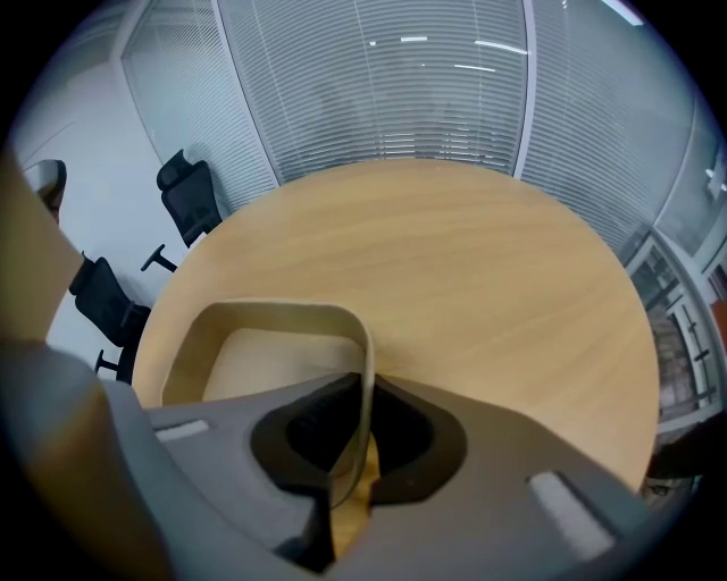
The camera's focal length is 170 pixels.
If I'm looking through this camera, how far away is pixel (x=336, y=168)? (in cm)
around 56.7 cm
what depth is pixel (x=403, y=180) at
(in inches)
around 14.3 in
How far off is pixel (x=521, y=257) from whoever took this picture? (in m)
around 0.167 m
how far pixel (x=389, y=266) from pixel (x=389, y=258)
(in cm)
around 1.3 cm
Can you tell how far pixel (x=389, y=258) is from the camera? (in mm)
around 194 mm
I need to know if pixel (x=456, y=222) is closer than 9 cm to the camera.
no
